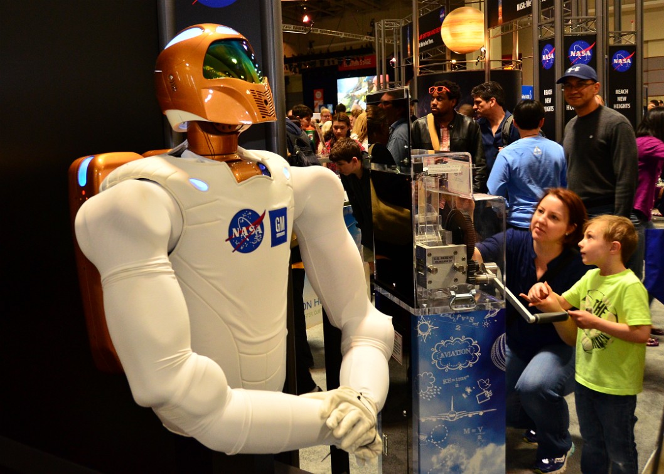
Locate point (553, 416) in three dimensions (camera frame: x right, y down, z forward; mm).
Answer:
(907, 732, 2678)

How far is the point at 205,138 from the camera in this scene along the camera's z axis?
1.38m

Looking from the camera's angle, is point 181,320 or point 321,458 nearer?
point 181,320

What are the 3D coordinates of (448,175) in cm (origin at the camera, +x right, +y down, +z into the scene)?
(42, -22, 235)

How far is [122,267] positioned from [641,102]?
30.5ft

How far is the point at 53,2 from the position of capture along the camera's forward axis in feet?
5.58

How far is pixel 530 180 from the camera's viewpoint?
3.68m

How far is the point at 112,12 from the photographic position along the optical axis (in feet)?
5.83

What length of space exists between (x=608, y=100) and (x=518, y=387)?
23.4 ft

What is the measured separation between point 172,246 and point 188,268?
0.05m

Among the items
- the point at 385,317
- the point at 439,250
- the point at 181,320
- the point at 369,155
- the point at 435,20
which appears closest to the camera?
the point at 181,320

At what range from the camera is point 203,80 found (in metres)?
1.30

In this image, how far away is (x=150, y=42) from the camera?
6.11 feet

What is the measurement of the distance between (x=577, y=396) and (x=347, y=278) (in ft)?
4.55

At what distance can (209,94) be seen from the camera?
1.30 metres

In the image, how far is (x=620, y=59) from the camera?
29.2 feet

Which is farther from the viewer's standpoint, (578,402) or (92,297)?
(578,402)

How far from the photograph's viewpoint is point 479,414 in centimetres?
241

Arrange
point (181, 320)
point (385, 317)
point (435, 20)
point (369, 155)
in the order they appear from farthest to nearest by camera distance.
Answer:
point (435, 20)
point (369, 155)
point (385, 317)
point (181, 320)

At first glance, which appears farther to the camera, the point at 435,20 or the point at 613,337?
the point at 435,20

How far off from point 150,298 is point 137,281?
1.6 inches

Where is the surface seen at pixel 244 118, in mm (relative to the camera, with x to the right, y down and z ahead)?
(-175, -237, 1309)

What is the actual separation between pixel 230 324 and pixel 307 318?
10.9 feet
